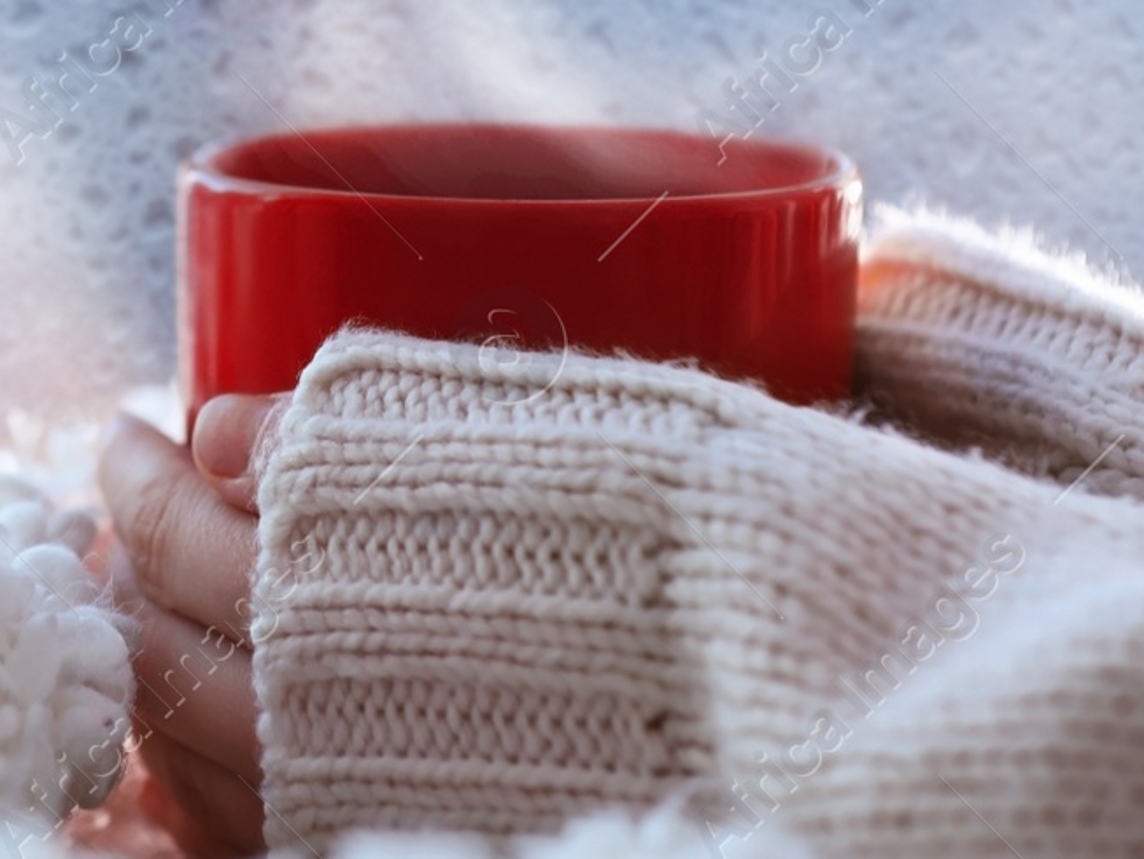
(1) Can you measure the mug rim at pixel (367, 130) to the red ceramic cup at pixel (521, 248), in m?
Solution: about 0.059 m
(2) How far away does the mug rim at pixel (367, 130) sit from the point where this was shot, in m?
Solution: about 0.477 m
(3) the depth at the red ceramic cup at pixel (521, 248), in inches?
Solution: about 16.6 in
